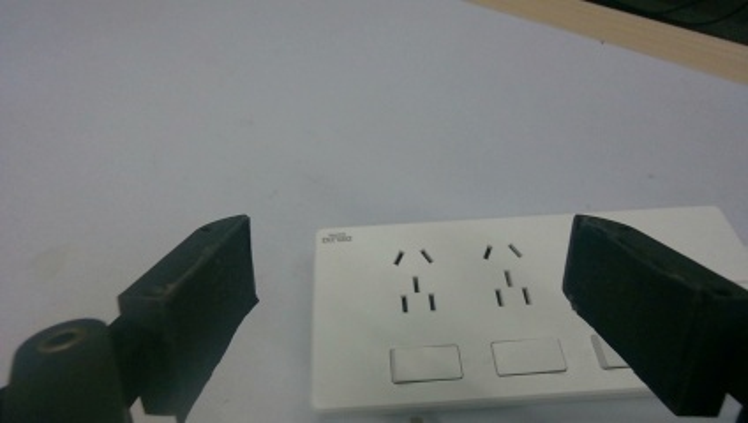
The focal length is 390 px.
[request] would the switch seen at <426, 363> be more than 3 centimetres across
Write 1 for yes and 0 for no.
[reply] 0
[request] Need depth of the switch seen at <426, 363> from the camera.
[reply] 16.2 centimetres, roughly.
